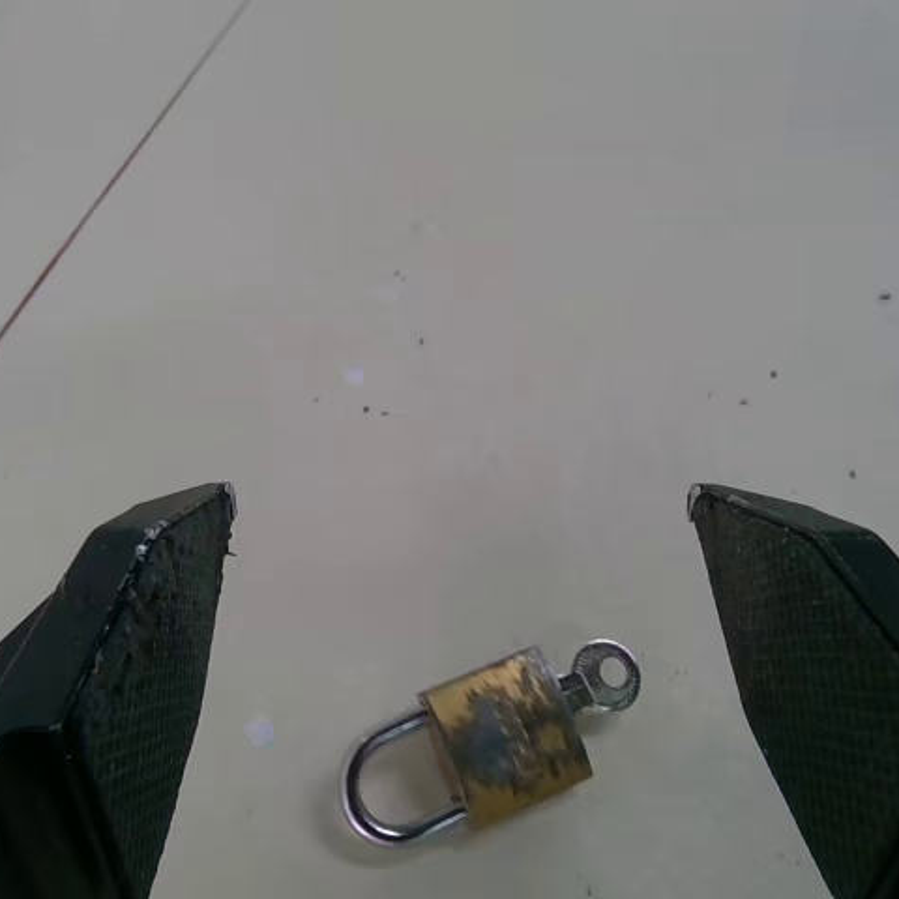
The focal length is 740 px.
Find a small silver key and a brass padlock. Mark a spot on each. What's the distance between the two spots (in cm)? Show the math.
Small silver key: pixel (587, 688), depth ≈ 12.9 cm
Brass padlock: pixel (499, 722), depth ≈ 12.4 cm
Gap in the image plane ≈ 1.7 cm
Depth gap = 12.9 - 12.4 = 0.5 cm
Straight-line distance = sqrt(gap in the image plane^2 + depth gap^2) = sqrt(1.7^2 + 0.5^2) = 1.8 cm
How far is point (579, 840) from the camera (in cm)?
11.4
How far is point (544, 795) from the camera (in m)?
0.119
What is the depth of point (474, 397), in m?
0.178
